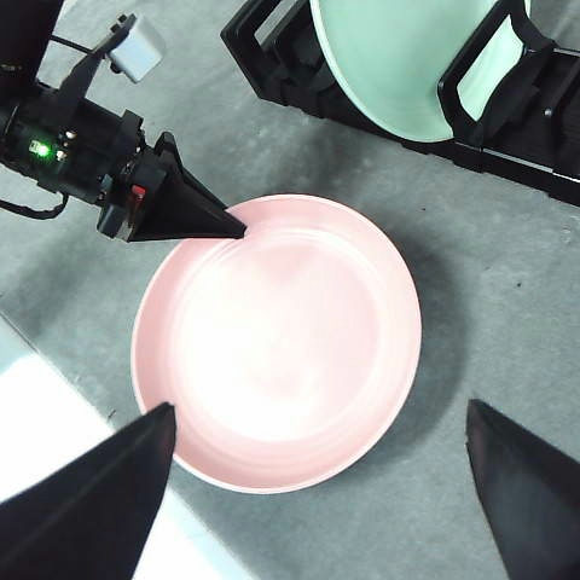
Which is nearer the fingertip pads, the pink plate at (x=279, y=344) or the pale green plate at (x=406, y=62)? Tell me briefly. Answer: Closest is the pink plate.
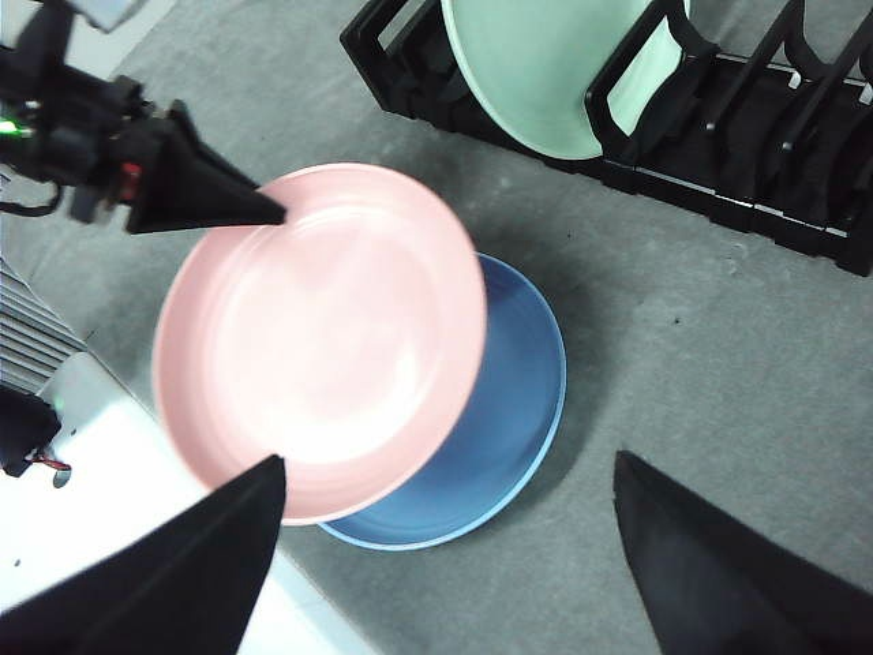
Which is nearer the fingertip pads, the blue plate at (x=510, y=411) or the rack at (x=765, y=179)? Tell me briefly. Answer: Closest is the blue plate.
